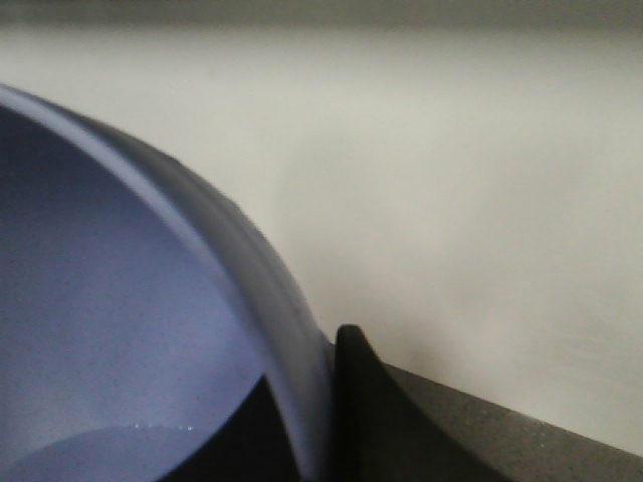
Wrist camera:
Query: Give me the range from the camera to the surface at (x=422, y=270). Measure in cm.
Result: about 34.8 centimeters
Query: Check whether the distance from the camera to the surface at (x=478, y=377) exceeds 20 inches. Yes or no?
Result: no
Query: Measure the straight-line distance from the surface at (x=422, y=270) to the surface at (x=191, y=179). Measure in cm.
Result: about 26.8 centimeters
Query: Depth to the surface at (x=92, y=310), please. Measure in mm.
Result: about 154 millimeters
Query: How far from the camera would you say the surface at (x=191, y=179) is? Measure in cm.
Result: about 10.1 centimeters
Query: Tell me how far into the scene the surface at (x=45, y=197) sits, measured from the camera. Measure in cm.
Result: about 13.4 centimeters
